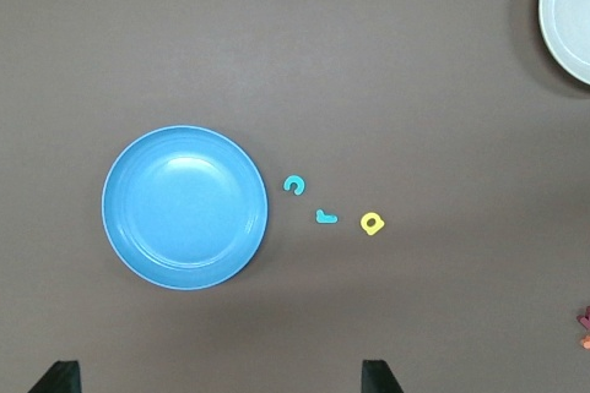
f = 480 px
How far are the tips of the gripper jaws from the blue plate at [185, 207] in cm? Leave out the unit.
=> 43.0
